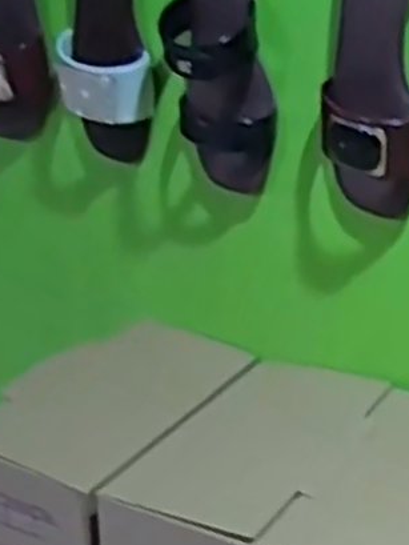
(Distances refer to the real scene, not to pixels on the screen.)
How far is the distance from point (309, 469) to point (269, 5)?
38.3 centimetres

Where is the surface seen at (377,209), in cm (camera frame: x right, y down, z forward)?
(15.2, -5.5, 81.4)

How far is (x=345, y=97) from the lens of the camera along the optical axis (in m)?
0.78

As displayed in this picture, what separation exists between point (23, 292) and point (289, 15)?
0.47 m

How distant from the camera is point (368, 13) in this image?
755 millimetres

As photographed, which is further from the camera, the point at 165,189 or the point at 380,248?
the point at 165,189

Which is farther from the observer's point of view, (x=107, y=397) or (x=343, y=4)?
(x=107, y=397)

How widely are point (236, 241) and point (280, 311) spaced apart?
8.1cm

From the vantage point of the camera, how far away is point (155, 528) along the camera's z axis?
2.238 ft

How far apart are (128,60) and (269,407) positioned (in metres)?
0.34

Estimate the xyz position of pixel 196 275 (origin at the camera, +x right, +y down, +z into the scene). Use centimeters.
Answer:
(-0.7, 0.4, 96.7)

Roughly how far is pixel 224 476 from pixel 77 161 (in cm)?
39.9

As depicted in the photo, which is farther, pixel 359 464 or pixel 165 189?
pixel 165 189

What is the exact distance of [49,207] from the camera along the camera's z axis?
102.1 centimetres

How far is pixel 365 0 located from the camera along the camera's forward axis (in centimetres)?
75.3

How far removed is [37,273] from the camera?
1.07 metres

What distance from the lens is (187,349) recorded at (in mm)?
918

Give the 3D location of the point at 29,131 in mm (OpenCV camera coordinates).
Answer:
(-174, -140, 984)

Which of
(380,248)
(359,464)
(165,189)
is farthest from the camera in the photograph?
(165,189)

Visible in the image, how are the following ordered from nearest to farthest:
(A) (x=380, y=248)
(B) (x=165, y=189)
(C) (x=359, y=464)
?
(C) (x=359, y=464) → (A) (x=380, y=248) → (B) (x=165, y=189)

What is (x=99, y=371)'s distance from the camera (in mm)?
877

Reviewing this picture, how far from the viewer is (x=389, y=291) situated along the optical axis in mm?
844

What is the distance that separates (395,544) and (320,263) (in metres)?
0.32
